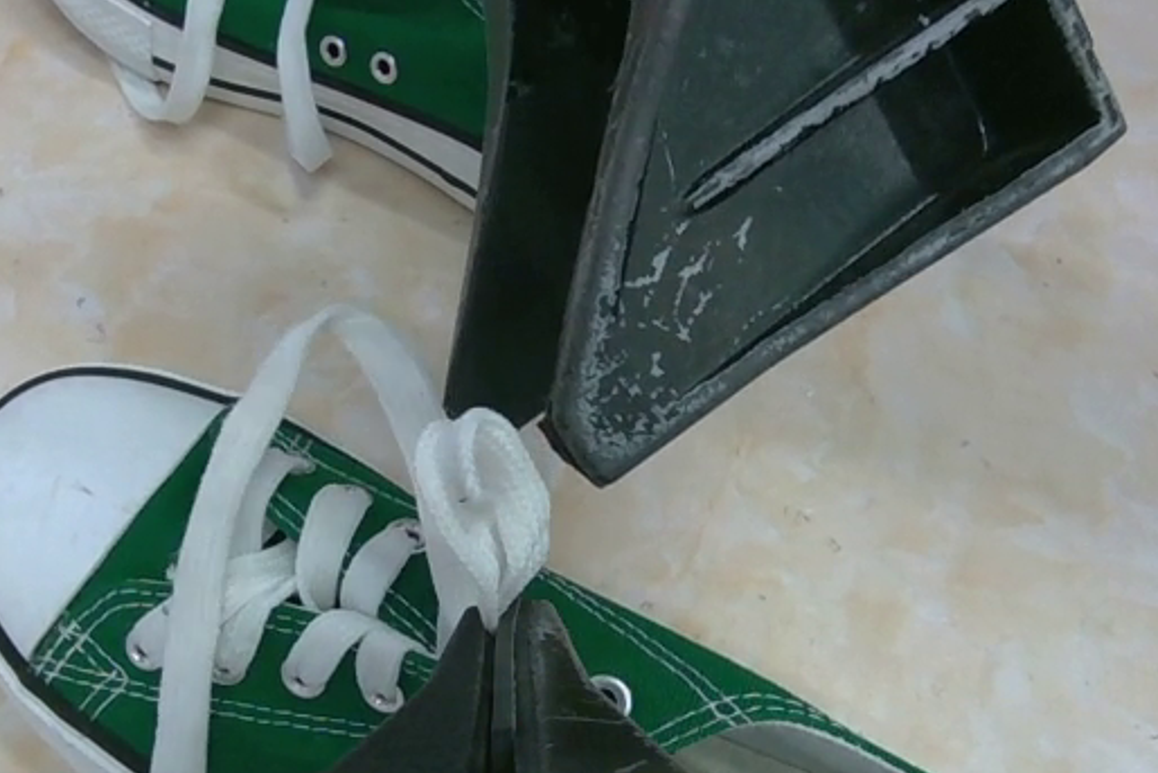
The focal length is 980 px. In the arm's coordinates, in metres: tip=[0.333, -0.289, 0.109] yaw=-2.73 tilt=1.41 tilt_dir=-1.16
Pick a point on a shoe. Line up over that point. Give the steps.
Shoe: pixel (339, 39)
Spot straight below the gripper: (511, 626)
Offset right in the image: about -0.051 m
Offset up in the image: about 0.200 m
Image right, in the arm's axes = (cos(yaw), sin(yaw)) = (cos(-2.73), sin(-2.73)) = (-0.916, -0.400)
Image up, in the arm's axes = (-sin(yaw), cos(yaw)) = (0.400, -0.916)
Move = offset right * image right + offset up * image up = -0.051 * (-0.916, -0.400) + 0.200 * (0.400, -0.916) = (0.127, -0.163) m
Target = tip + move = (0.333, -0.289) + (0.127, -0.163) = (0.460, -0.452) m
Length of the move = sqrt(0.127^2 + (-0.163)^2) = 0.207 m
Lined up before moving (within 0.02 m)? 0.207 >= 0.02, so no
